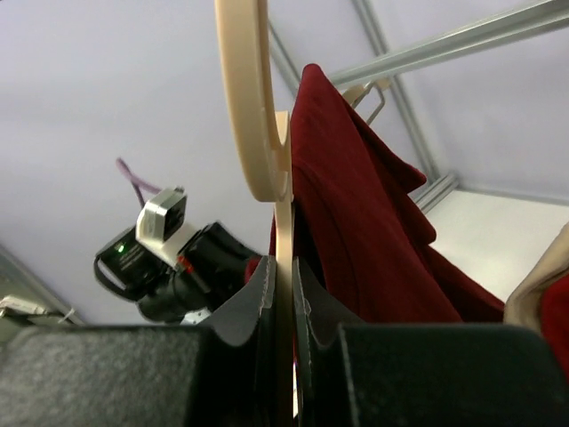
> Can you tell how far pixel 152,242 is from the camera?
Estimated at 34.4 cm.
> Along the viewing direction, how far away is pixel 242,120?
Maybe 8.4 cm.
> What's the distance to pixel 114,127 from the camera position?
About 72.0 cm from the camera.
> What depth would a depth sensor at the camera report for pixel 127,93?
Depth: 71.4 cm.
